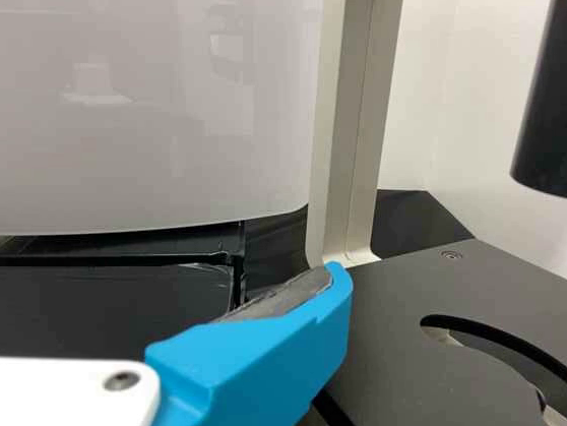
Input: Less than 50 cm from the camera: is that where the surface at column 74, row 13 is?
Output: Yes
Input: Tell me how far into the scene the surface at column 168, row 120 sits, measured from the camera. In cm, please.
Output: 37 cm
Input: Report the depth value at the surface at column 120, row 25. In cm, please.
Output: 33 cm
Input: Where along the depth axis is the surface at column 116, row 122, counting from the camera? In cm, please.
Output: 36 cm
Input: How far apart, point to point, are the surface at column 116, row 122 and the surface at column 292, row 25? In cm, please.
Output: 16 cm
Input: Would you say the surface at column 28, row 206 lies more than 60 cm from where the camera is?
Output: No
